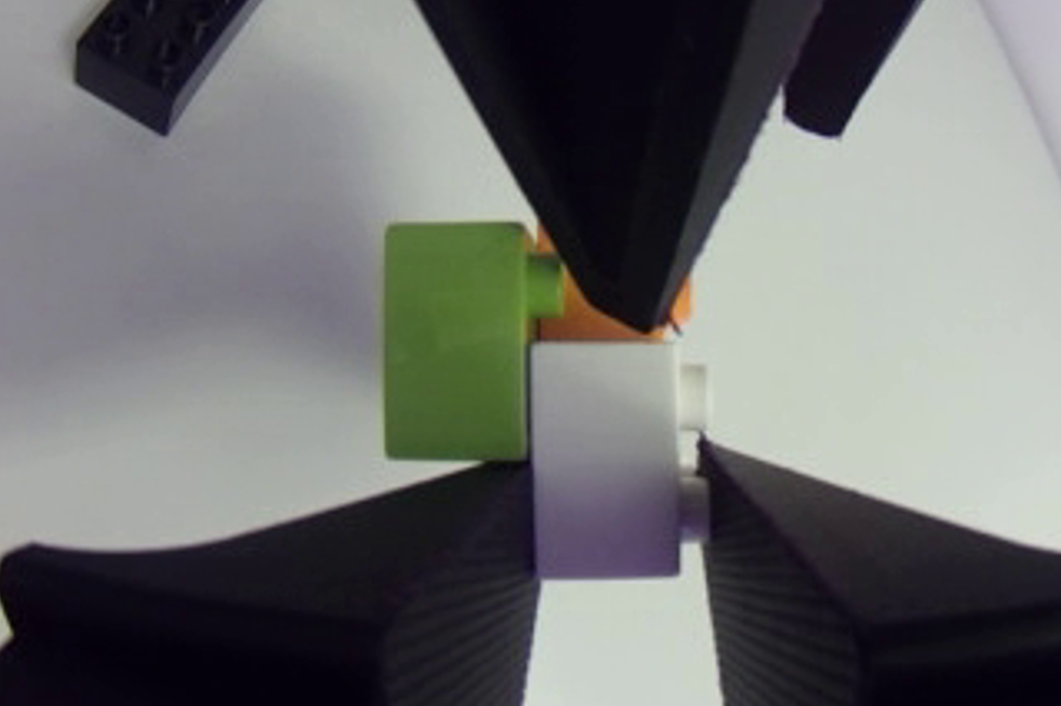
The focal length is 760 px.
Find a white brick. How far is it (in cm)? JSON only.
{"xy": [605, 469], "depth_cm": 11.0}
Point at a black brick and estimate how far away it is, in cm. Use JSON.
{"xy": [184, 14], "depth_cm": 15.6}
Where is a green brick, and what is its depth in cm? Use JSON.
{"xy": [449, 333], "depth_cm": 11.2}
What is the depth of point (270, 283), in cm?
17.3
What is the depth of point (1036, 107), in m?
0.634
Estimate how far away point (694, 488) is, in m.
0.113
